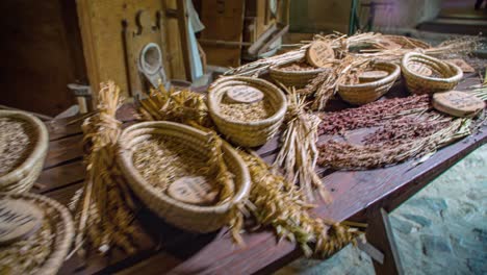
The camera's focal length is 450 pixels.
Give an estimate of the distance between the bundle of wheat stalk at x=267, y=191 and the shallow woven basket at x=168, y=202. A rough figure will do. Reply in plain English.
Straight-line distance, the bundle of wheat stalk at x=267, y=191 to the shallow woven basket at x=168, y=202: 221mm.
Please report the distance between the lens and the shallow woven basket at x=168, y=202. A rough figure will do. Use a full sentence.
The range from the camera to the shallow woven basket at x=168, y=202 is 808mm.
